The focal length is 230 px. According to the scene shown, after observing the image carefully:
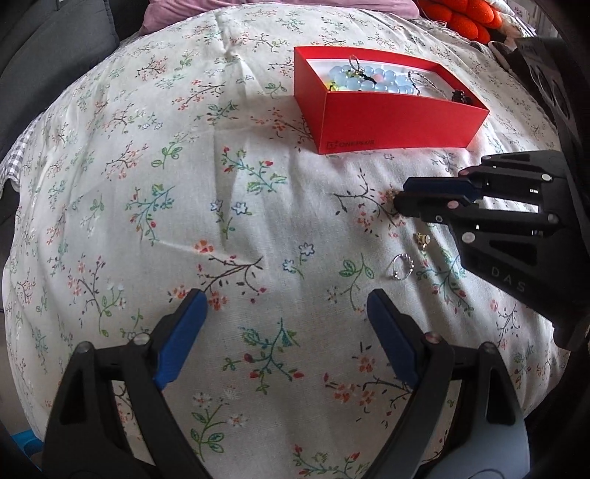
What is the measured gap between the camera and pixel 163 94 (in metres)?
0.200

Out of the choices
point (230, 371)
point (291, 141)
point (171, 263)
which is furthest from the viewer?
point (291, 141)

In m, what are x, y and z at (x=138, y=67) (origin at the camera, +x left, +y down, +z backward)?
(0.228, -0.256, -0.225)

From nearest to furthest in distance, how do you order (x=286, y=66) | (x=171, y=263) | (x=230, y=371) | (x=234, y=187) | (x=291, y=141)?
(x=230, y=371)
(x=171, y=263)
(x=234, y=187)
(x=291, y=141)
(x=286, y=66)

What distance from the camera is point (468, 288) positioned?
11.6 cm

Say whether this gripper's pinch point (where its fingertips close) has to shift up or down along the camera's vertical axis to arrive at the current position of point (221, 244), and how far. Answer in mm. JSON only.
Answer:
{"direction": "up", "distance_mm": 28}

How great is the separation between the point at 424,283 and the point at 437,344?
2.69 inches

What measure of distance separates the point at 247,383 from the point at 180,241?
3.62 inches

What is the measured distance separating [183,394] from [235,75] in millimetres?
285

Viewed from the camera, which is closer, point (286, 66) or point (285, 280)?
point (285, 280)

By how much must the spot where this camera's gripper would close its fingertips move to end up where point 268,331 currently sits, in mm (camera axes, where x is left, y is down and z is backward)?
(9, 18, 19)

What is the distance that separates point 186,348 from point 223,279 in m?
0.047

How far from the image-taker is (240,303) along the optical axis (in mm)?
116

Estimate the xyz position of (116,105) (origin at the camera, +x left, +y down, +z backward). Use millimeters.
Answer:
(232, -174, -211)

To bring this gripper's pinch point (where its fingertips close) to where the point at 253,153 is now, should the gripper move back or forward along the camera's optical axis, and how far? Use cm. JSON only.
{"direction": "forward", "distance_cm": 2.6}

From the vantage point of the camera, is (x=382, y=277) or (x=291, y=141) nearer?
(x=382, y=277)

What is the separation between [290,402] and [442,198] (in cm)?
14.0

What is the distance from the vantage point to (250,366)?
0.102 metres

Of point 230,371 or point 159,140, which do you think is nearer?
point 230,371

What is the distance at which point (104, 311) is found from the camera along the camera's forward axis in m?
0.110

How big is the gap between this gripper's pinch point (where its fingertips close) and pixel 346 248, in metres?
0.044

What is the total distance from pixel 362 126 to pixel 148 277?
0.176m

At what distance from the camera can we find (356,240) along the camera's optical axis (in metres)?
0.134

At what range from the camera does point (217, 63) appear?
221 mm

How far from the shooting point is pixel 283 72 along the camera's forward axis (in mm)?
211

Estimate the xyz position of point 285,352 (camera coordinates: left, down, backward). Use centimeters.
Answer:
(0.0, 6.3, -10.6)

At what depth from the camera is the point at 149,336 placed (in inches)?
2.74
